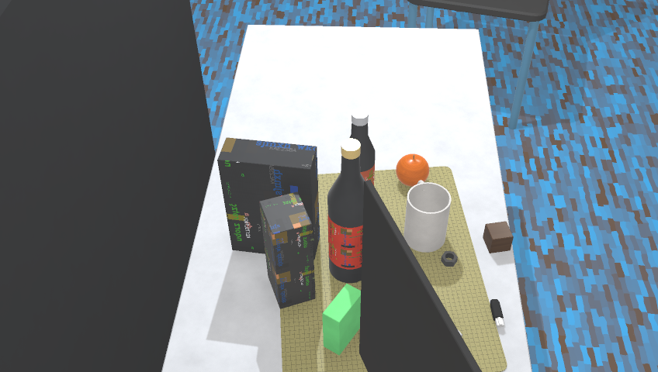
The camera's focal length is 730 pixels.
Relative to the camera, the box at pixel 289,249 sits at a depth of 3.8 ft.
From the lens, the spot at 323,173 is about 5.0 ft away.
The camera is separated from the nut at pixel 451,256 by 4.4 ft.
